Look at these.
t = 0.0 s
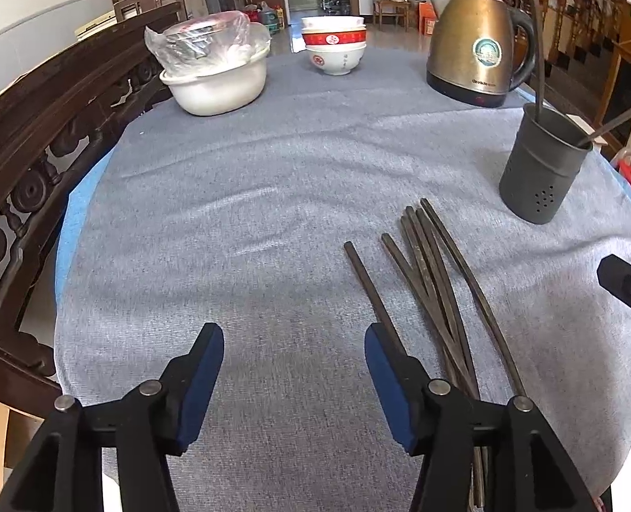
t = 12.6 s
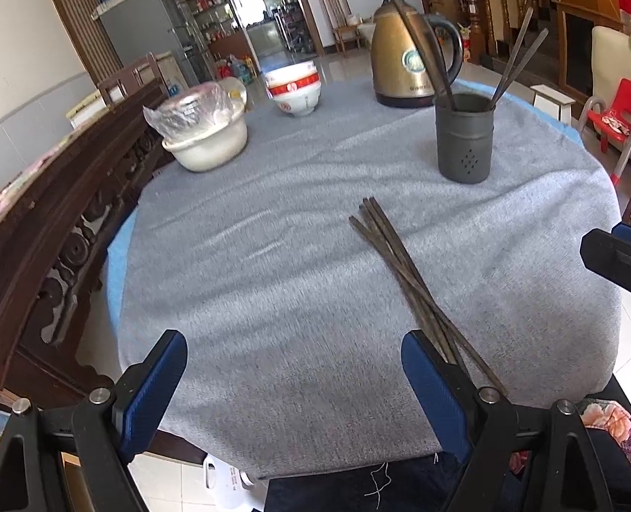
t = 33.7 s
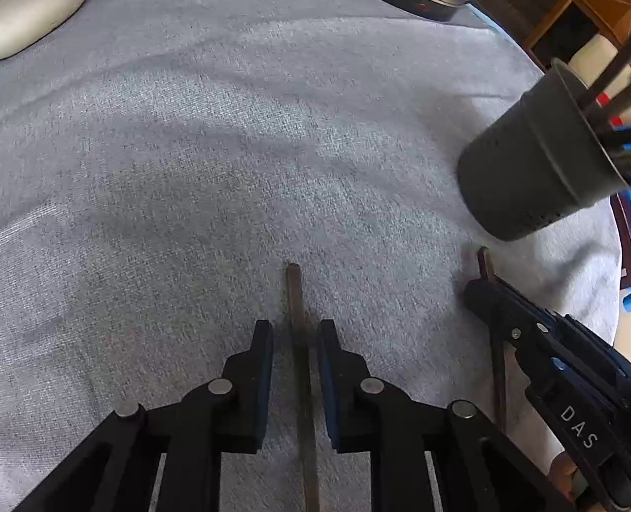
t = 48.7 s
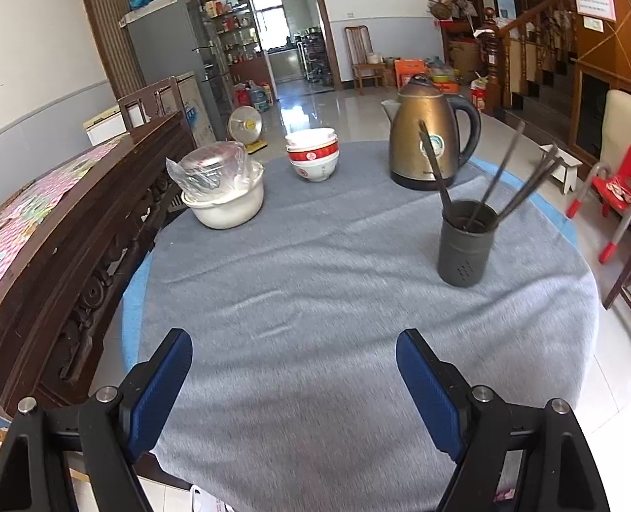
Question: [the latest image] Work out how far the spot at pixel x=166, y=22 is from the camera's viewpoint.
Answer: 75.3in

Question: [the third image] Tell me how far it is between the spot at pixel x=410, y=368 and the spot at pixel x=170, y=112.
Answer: 7.4in

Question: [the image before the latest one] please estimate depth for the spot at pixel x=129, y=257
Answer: 4.7in

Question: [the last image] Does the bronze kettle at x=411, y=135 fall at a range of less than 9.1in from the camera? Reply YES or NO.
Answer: NO

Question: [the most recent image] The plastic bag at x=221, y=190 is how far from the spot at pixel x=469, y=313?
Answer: 18.3in

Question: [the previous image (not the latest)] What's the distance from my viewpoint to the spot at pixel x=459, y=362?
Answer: 5.6in

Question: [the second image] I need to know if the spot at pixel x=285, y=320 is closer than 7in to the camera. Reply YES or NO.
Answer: NO

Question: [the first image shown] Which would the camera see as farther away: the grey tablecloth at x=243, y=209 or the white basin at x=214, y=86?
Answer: the white basin

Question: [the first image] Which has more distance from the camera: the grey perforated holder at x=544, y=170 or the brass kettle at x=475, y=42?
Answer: the brass kettle

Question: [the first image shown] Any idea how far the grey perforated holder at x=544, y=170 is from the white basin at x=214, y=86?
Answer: 16.6in

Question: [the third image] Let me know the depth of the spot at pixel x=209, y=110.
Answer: 5.8in

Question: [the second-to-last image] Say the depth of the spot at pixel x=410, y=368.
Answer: 5.3in

